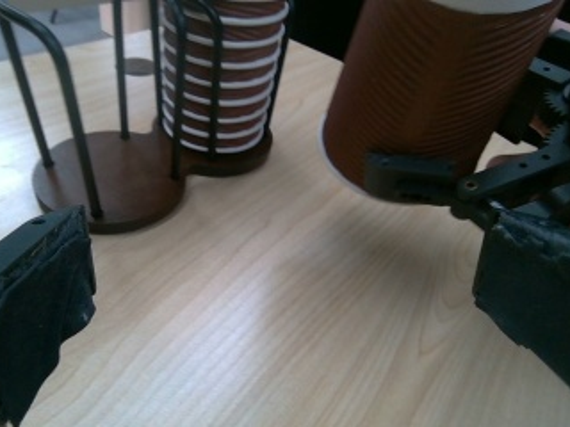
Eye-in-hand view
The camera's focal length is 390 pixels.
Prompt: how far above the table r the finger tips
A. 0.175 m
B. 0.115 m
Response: B

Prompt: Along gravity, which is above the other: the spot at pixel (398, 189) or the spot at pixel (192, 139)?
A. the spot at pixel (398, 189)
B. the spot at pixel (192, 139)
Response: A

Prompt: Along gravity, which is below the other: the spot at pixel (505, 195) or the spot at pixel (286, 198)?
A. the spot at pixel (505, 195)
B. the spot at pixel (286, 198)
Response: B

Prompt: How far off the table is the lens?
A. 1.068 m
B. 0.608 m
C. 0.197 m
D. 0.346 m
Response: C

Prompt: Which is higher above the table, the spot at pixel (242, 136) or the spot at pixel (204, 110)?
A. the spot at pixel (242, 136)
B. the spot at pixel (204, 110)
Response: B

